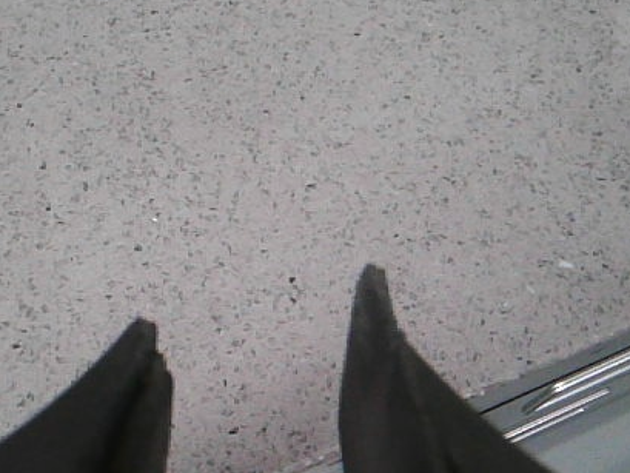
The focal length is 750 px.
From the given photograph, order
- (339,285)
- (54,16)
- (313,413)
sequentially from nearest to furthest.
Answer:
(313,413) < (339,285) < (54,16)

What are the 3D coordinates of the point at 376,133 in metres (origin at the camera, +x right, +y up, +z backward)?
(0.026, 0.043, -0.315)

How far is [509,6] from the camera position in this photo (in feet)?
1.148

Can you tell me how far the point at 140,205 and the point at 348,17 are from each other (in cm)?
13.1

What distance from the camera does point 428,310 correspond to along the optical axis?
0.282 m

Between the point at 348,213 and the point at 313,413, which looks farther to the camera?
the point at 348,213

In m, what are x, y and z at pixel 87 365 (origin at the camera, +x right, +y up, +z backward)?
(-0.080, -0.045, -0.264)

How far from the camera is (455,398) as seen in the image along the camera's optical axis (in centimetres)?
9.6

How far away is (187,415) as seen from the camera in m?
0.259

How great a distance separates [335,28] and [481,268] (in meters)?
0.128

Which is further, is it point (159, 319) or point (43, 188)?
point (43, 188)

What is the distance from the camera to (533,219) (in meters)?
0.301

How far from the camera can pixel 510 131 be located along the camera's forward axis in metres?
0.319

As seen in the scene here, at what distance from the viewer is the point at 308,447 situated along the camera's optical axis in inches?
10.13

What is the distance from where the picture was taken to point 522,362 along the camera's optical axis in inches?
10.80

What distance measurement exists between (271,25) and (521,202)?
13.4 cm

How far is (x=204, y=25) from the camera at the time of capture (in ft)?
1.102

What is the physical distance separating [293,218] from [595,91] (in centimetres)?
14.4

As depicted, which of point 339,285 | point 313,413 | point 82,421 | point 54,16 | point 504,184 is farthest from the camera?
point 54,16

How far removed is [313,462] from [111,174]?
0.136 metres

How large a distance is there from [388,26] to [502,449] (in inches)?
11.11

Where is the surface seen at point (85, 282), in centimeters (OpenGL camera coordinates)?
(-8.5, -1.7, -27.8)

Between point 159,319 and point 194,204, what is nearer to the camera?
point 159,319
